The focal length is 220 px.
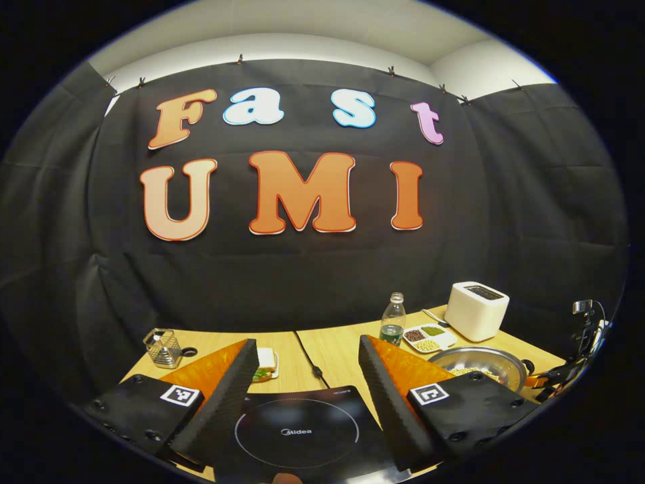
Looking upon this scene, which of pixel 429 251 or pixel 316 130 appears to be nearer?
pixel 316 130

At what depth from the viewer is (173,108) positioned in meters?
0.541

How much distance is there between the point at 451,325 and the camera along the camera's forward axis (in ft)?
1.954

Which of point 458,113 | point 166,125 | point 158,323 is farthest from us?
point 458,113

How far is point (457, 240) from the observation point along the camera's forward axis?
86.7 centimetres

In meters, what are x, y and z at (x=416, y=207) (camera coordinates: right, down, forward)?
(0.380, -0.158, 0.800)

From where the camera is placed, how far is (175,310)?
645 mm

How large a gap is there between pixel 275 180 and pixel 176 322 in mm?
727

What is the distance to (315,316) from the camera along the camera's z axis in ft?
2.485

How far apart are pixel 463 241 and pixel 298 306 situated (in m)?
0.820

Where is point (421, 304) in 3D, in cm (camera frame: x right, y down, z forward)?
(45.1, 31.5, 85.7)

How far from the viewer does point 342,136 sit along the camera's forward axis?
694mm

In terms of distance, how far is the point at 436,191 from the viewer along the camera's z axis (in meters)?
0.816

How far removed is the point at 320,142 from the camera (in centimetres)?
67.9

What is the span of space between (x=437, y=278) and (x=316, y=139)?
0.820 metres

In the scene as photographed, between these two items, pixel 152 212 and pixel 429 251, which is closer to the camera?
pixel 152 212

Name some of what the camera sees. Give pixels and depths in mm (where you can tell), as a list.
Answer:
- pot [478, 366]
- black cable [310, 359]
- cooktop [297, 430]
- plate [277, 370]: 444 mm
- wire-mesh holder [164, 348]

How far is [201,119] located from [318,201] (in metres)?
0.577
